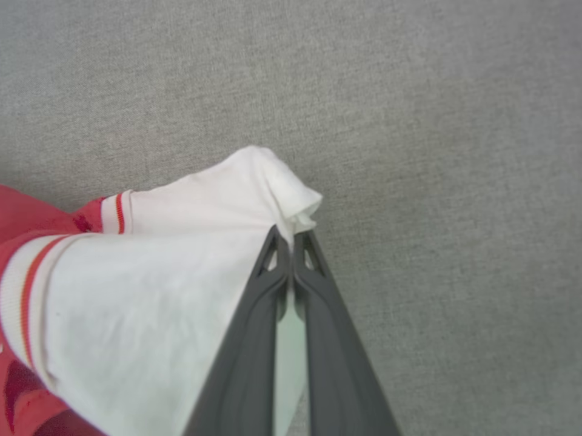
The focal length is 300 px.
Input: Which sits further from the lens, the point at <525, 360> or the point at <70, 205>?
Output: Checking the point at <70, 205> against the point at <525, 360>, the farther from the camera turns out to be the point at <70, 205>.
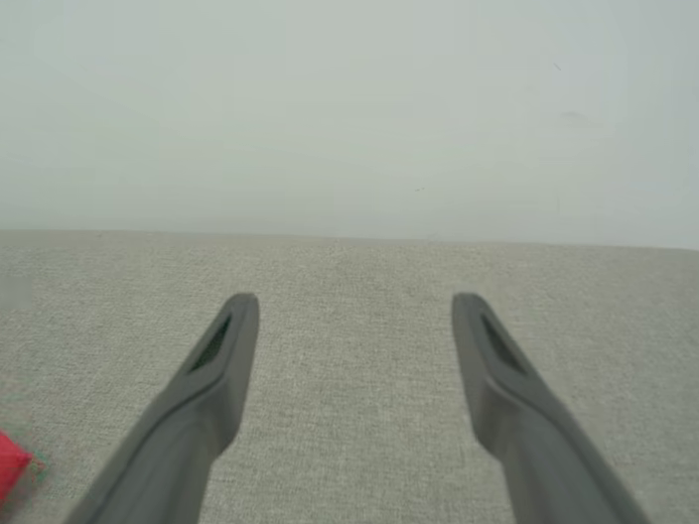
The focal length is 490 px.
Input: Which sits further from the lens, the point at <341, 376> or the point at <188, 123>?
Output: Checking the point at <188, 123> against the point at <341, 376>, the farther from the camera turns out to be the point at <188, 123>.
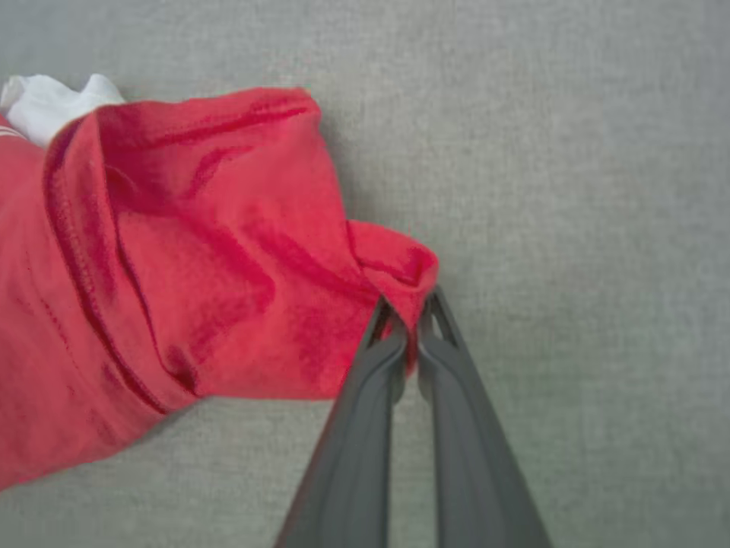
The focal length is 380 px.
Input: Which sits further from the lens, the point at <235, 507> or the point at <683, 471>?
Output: Checking the point at <683, 471> against the point at <235, 507>, the farther from the camera turns out to be the point at <235, 507>.
